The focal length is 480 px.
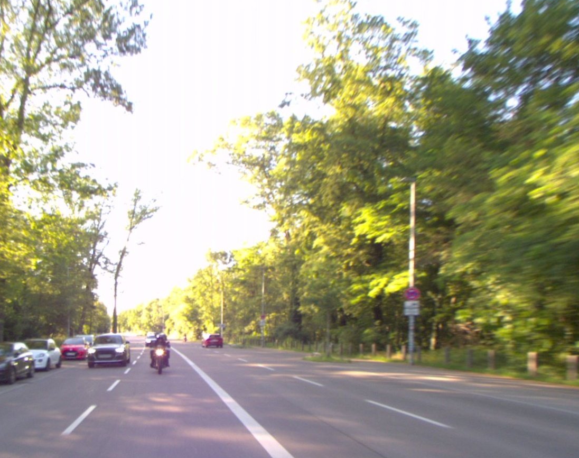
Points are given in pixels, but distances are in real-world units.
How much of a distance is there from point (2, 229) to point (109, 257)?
46041 millimetres

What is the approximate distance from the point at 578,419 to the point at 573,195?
654 centimetres

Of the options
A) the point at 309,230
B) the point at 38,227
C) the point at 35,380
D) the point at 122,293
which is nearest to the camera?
the point at 35,380

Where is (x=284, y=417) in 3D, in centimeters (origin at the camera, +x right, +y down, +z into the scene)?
(-10, 349, 878)

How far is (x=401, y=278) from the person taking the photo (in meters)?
27.2

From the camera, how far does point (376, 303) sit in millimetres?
34535

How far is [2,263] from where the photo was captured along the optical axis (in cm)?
2273

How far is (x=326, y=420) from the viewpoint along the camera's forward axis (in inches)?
338

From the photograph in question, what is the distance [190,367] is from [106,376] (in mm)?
4800

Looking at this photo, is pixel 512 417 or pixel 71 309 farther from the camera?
pixel 71 309

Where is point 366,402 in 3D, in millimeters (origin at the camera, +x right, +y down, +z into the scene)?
(1650, 3852, 10944)

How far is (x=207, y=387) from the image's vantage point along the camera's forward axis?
13.4 metres

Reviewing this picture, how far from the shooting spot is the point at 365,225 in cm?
2861

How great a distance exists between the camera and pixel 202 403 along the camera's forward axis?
10310 mm

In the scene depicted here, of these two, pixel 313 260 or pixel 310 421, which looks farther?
pixel 313 260

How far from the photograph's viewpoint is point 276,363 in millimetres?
23378

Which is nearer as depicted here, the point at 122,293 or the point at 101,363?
the point at 101,363

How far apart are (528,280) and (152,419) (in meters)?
10.2

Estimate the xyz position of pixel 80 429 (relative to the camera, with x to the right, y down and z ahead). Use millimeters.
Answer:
(-3690, 3457, 7509)

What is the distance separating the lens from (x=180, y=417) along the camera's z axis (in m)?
8.61

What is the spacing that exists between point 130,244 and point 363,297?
5322cm

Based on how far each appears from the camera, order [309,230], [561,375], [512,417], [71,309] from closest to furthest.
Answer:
[512,417]
[561,375]
[309,230]
[71,309]

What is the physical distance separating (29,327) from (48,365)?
19.2m
